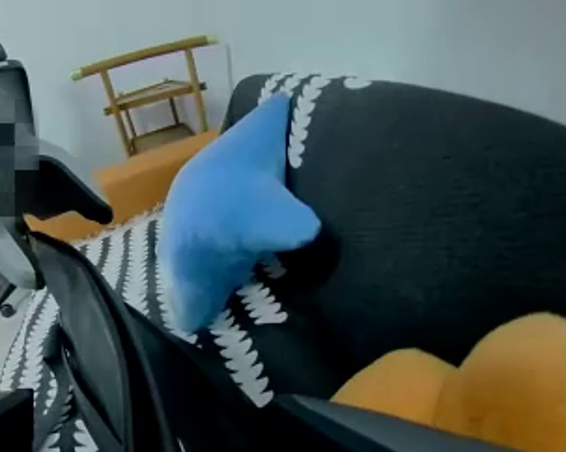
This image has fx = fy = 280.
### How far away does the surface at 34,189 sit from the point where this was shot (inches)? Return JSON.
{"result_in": 7.0}

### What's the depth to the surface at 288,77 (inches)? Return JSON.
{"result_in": 17.5}

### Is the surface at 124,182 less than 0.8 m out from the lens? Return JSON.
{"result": true}

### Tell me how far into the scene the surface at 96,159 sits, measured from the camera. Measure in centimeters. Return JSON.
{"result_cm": 122.6}

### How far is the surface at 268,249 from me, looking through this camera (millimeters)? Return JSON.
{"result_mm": 320}

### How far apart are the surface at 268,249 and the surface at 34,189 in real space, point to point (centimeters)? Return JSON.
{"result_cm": 24.6}

